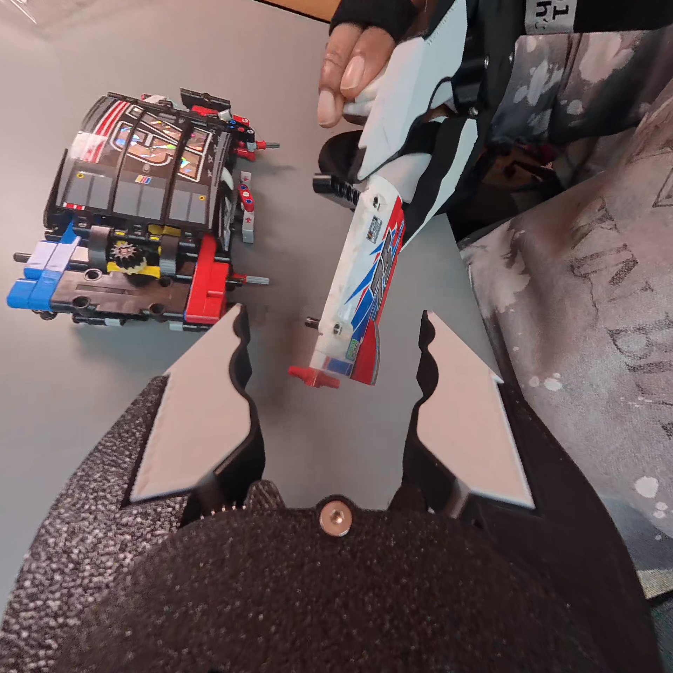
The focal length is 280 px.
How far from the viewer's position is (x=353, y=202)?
0.435 feet

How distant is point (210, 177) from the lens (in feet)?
0.534

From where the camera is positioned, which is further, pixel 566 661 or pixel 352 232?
pixel 352 232

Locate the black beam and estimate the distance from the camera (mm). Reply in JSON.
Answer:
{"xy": [337, 189], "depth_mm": 115}

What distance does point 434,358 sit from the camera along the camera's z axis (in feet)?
0.320

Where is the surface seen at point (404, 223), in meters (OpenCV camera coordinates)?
(0.040, -0.066, 0.165)

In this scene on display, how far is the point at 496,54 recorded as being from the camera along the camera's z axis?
168 mm

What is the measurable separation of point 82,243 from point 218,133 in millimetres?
106

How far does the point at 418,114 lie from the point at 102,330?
215 millimetres

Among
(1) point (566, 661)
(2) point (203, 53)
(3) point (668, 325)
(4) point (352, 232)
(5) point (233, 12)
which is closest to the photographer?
(1) point (566, 661)

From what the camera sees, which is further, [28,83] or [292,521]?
[28,83]

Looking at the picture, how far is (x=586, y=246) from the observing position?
0.200 m

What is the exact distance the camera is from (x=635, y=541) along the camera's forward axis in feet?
0.603

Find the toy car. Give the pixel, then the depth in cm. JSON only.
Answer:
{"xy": [138, 189], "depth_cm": 14.9}

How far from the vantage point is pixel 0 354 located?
156 mm

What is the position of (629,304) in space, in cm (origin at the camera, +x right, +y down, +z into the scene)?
(17.5, -1.9, 16.9)

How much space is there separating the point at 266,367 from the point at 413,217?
135mm

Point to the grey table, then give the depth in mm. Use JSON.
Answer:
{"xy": [109, 382], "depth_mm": 163}

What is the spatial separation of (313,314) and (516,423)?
16.1 cm

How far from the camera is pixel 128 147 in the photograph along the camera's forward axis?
6.05 inches
